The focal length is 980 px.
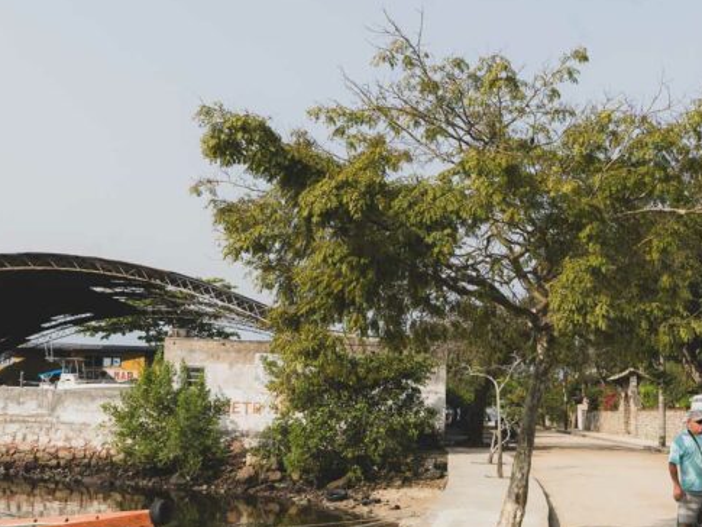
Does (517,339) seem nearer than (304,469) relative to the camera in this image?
Yes

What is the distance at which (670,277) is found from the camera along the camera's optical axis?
9.51 m

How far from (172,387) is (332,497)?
7.67m

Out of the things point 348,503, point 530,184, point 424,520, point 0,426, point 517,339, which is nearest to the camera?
point 530,184

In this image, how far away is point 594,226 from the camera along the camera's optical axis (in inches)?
356

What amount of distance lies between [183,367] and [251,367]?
7.70 ft

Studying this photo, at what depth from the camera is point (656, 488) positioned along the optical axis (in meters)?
23.2

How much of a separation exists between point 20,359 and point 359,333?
62723mm

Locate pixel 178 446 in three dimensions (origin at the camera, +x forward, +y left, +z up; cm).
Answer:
(3257, 563, -602)

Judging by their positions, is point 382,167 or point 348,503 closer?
point 382,167

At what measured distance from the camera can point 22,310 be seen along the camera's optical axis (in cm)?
4951

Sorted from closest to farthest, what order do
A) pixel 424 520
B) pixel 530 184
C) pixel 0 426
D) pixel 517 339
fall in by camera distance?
pixel 530 184
pixel 517 339
pixel 424 520
pixel 0 426

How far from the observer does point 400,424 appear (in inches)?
1191

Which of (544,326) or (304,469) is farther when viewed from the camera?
(304,469)

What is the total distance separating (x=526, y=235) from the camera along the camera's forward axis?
32.0ft

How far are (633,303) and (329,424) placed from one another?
2155cm

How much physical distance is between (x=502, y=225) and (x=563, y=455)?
2849cm

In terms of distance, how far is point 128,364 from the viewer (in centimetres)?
6501

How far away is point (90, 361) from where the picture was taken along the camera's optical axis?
70930mm

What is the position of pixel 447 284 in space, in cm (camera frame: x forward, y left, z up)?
(1001, -100, -22)

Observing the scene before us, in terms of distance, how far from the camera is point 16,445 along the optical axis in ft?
122

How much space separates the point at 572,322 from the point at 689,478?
4674 mm

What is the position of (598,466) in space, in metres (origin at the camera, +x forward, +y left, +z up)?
(30.41, -7.74, -6.35)
